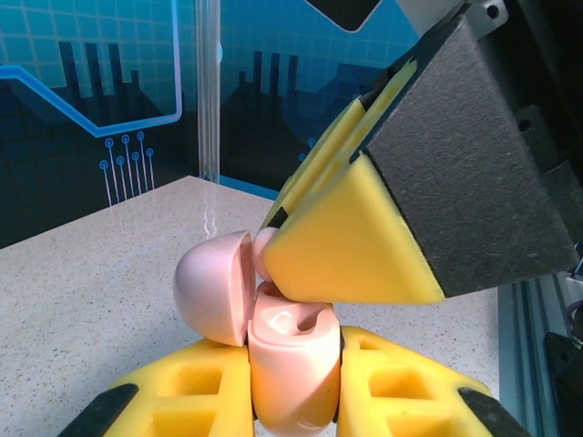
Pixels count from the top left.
In camera coordinates, the spot at <312, 403> has a depth of 70 mm.
The picture puts the spot at <547, 17> at a depth of 78 mm.
When the spot at <44, 346> and the spot at <392, 289> are compared by distance to the camera, the closer is the spot at <392, 289>.
Along the camera's viewing axis, the spot at <356, 220> is 73 mm out.
From the lens, the spot at <399, 370> is about 68 mm away.
Going straight from the spot at <356, 220> to the spot at <547, 17> covers 63 mm.
